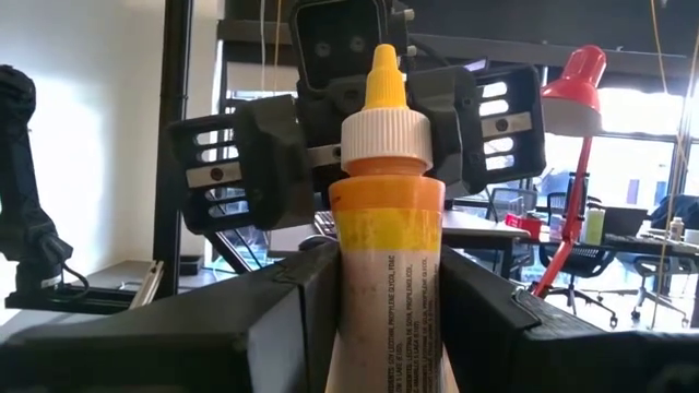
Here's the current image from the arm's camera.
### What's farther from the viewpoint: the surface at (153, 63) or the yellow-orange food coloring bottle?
The surface at (153, 63).

